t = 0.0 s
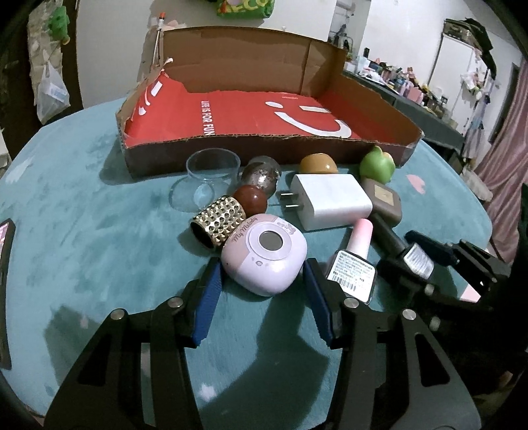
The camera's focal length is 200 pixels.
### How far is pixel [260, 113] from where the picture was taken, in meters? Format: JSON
{"estimate_m": 0.281}

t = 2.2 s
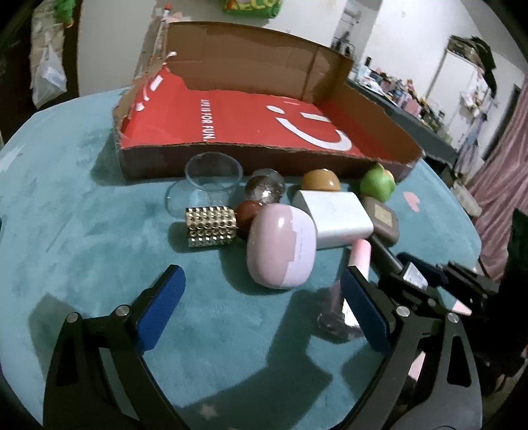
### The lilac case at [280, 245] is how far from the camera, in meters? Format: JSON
{"estimate_m": 0.109}

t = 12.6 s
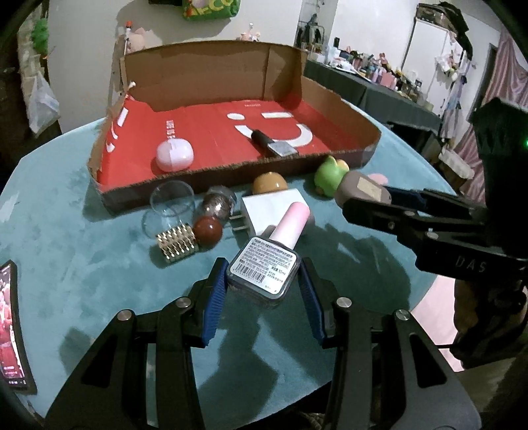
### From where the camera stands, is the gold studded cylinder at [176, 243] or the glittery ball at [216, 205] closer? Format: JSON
{"estimate": "gold studded cylinder"}

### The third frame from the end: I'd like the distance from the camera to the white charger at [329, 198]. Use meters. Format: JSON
{"estimate_m": 0.146}

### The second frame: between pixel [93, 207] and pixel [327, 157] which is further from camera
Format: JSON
{"estimate": "pixel [327, 157]"}

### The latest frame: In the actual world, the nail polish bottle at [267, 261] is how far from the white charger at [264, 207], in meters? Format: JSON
{"estimate_m": 0.078}

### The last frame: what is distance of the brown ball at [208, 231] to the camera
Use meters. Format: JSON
{"estimate_m": 0.160}

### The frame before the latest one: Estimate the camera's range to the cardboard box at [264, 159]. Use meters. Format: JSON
{"estimate_m": 0.163}

